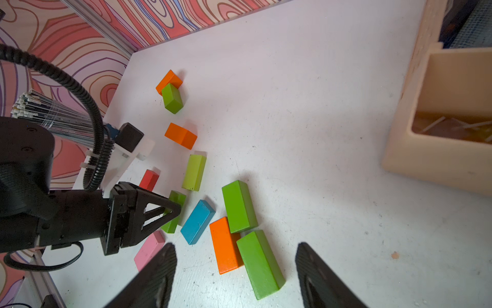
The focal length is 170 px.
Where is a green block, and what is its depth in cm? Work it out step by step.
Pixel: (267, 279)
Edges: (246, 270), (274, 257)
Size in the image = √((274 - 246)² + (270 - 257)²) = 31 px
True size ≈ 3.7 cm
Distance = focal length · true size / size in the image = 170 · 3.7 / 31 = 20.3 cm
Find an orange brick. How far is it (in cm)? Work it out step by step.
Pixel: (180, 135)
Edges: (167, 128), (194, 143)
Size in the image = √((194 - 167)² + (143 - 128)²) = 31 px
True size ≈ 6.3 cm
Distance = focal length · true size / size in the image = 170 · 6.3 / 31 = 34.5 cm
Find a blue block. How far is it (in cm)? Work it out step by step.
Pixel: (195, 225)
Edges: (188, 217), (205, 228)
Size in the image = √((205 - 188)² + (228 - 217)²) = 20 px
True size ≈ 3.3 cm
Distance = focal length · true size / size in the image = 170 · 3.3 / 20 = 28.1 cm
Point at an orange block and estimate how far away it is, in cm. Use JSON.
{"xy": [229, 260], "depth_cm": 21.6}
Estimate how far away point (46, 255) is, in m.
0.507
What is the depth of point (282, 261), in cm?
21.3
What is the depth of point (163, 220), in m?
0.265
